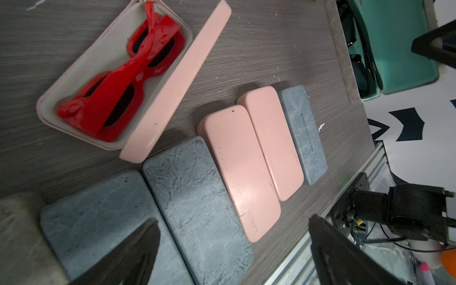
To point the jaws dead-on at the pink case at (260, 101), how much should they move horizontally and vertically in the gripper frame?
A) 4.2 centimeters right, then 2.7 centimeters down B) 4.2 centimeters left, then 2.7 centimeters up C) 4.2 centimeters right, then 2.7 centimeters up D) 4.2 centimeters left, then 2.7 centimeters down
C)
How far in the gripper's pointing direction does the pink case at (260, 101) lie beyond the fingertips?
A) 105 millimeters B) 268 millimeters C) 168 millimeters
C)
